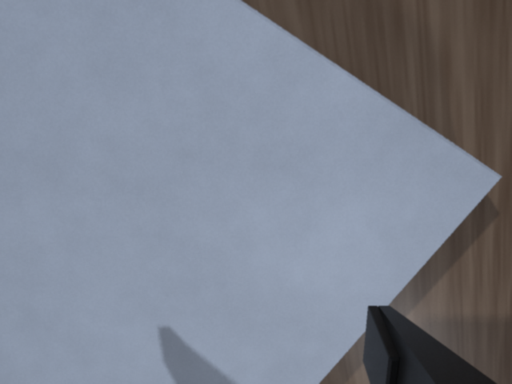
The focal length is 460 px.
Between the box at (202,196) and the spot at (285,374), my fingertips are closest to the box.
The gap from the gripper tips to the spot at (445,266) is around 15.4 cm.
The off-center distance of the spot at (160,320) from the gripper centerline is 1.6 cm left.
